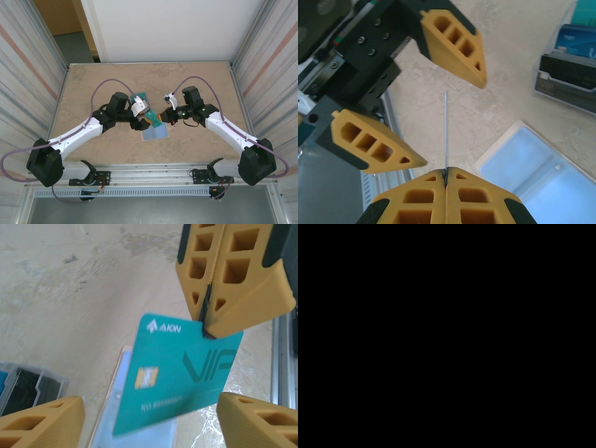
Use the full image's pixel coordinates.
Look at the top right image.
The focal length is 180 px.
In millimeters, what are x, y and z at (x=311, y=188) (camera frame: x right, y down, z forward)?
(-437, 251, 590)

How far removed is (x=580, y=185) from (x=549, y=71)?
0.146 m

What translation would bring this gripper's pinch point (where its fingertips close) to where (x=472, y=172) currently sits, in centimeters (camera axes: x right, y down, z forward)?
(4.2, 6.5, 20.0)

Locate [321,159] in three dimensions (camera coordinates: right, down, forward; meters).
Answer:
(-0.439, 0.169, 0.639)

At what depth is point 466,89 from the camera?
1.236 feet

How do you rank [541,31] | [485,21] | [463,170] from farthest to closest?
[485,21] → [541,31] → [463,170]

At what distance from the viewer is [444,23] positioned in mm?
127

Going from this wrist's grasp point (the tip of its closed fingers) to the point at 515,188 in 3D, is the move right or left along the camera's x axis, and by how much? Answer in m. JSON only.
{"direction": "right", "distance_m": 0.092}

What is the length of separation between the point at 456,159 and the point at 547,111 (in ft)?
0.533

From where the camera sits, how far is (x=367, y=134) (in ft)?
0.371

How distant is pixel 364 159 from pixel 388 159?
0.047 feet

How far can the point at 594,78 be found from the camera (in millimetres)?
207

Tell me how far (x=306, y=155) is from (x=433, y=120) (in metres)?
0.654

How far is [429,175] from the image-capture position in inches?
3.21

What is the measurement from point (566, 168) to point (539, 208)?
0.059 meters

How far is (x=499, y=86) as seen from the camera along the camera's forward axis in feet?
1.091

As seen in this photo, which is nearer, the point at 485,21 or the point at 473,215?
the point at 473,215

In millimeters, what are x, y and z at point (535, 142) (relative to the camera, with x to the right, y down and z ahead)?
(123, 43, 249)

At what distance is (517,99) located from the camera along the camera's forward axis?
302 millimetres

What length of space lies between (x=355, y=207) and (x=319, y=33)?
44.4cm

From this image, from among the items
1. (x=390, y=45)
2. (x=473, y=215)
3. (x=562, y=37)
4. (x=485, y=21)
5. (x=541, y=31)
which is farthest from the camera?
(x=485, y=21)

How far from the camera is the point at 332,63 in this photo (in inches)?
4.76

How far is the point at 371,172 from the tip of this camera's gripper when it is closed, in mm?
52

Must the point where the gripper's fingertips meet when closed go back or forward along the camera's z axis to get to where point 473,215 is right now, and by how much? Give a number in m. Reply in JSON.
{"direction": "back", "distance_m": 0.034}

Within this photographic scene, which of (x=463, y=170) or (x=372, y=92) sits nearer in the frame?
(x=463, y=170)

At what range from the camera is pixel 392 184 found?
0.388m

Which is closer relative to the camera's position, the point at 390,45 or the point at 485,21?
the point at 390,45
